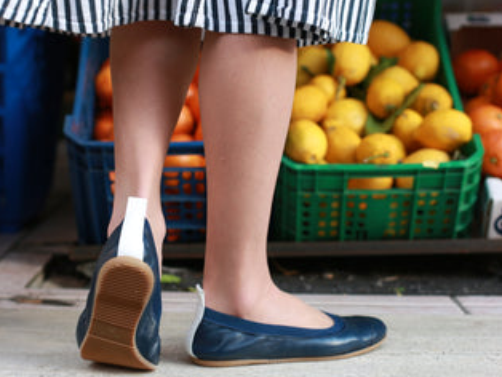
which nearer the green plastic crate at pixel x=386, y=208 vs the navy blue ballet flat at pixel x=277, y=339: navy blue ballet flat
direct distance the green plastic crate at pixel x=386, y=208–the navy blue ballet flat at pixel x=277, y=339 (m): 0.44
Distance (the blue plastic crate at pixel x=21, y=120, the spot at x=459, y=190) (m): 0.74
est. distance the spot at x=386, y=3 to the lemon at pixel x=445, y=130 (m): 0.42
